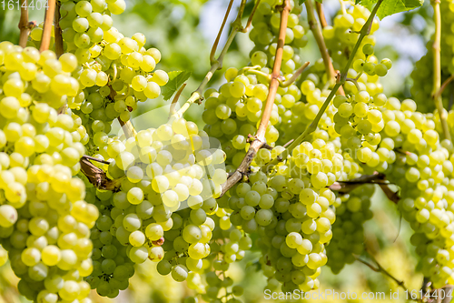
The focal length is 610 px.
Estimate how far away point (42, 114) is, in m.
0.477
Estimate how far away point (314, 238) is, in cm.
63.8
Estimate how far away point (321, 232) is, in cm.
64.4
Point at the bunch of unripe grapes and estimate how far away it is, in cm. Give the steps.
Pixel: (161, 195)
Endpoints: (159, 271), (173, 118)
Span in pixels = √((173 - 159)² + (271 - 118)²) = 154 px
Physical span ≈ 14.0 cm
Depth = focal length · physical span / span in pixels = 610 · 14.0 / 154 = 55.5 cm
